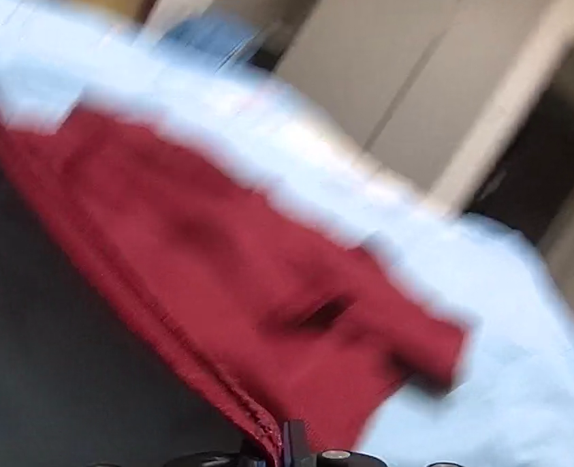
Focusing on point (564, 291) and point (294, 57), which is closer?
point (564, 291)

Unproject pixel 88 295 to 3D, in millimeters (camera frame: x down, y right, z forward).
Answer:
(34, -115, 277)

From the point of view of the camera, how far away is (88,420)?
0.216m

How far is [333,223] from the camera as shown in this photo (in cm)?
69.7

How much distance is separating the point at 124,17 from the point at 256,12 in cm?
163.1

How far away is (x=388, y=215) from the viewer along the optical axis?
3.477 feet

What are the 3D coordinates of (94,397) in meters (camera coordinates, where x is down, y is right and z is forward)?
(0.079, -0.095, 0.228)

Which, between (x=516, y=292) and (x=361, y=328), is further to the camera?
(x=516, y=292)

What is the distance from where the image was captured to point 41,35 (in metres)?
0.881

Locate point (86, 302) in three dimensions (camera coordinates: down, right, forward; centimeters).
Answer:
(3.7, -11.4, 27.2)

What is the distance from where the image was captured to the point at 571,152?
4.151 metres

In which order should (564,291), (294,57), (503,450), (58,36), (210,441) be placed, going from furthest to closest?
(294,57), (564,291), (58,36), (503,450), (210,441)

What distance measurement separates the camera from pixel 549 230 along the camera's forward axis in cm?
421.7

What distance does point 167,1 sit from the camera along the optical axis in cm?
280.3

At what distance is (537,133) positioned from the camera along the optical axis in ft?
13.896

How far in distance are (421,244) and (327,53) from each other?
2.609 m

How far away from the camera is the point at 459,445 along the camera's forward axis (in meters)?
0.327

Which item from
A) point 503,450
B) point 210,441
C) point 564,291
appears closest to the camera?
point 210,441

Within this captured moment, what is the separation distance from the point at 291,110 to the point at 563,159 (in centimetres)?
337.5

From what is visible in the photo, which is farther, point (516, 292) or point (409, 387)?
point (516, 292)

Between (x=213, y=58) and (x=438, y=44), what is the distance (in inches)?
55.23

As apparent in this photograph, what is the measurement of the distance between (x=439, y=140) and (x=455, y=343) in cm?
282.7

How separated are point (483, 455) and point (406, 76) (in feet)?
10.011
